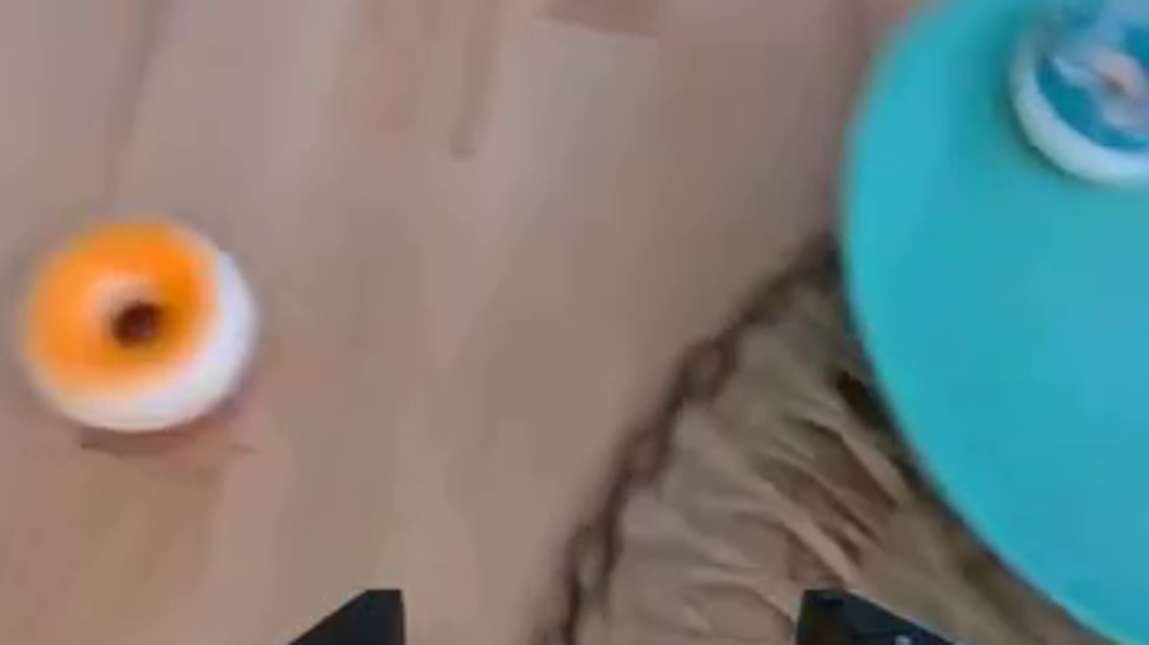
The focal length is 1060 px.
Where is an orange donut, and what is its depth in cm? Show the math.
Location: (135, 330)
Edge pixels: (21, 327), (255, 327)
Size in pixels = 255 - 21 = 234 px
Real size ~ 4.9 cm
Depth = focal length * real size / size in pixels = 1060 * 4.9 / 234 = 22.2 cm
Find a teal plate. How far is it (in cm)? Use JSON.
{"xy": [1098, 353], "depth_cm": 26.4}
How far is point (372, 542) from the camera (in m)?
0.237
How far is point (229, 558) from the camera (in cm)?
23.3
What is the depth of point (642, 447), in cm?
24.8
